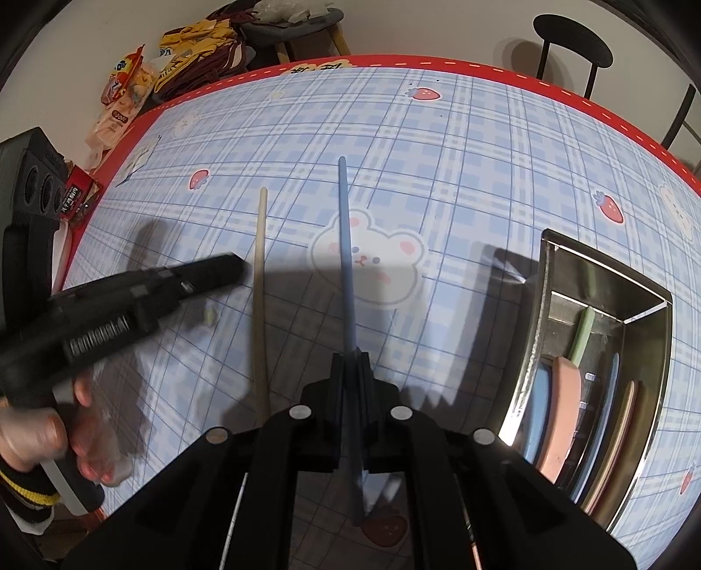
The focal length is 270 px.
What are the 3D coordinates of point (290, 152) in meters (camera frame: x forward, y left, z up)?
(0.193, 0.047, 0.112)

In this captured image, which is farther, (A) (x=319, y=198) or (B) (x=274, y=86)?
(B) (x=274, y=86)

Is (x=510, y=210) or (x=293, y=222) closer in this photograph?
(x=510, y=210)

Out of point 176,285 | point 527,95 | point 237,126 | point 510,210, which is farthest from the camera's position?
point 237,126

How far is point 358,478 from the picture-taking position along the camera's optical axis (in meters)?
0.112

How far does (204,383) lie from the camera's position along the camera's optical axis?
148 millimetres

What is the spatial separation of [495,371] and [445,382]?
0.027m

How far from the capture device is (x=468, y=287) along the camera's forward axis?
130mm

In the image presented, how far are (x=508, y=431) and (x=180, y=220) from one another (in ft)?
0.878

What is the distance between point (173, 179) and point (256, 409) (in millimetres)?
255

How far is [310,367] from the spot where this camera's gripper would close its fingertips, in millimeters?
22

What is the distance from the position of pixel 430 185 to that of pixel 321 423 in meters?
0.146

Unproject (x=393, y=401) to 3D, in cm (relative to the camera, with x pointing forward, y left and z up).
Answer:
(8.9, -1.6, -3.9)

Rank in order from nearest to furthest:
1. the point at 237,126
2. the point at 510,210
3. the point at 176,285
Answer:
the point at 176,285, the point at 510,210, the point at 237,126

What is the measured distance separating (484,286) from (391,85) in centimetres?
20.9

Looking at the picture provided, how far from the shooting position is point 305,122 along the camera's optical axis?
0.670 feet

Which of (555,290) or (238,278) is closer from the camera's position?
(555,290)

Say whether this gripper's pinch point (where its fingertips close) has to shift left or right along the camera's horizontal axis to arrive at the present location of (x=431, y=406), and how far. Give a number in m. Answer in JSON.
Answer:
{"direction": "right", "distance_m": 0.039}

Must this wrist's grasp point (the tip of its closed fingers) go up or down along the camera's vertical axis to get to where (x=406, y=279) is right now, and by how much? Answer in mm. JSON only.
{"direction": "up", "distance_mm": 43}

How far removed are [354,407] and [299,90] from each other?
0.299m

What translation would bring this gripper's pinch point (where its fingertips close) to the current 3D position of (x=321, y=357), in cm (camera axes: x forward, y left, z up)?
(0.8, 1.5, 0.2)

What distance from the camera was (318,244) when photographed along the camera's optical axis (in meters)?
0.159

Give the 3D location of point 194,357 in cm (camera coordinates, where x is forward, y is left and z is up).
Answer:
(15.5, 10.2, -4.4)

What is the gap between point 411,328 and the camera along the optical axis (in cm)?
13.1

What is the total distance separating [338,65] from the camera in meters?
0.238

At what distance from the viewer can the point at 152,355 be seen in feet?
0.544

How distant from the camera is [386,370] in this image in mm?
128
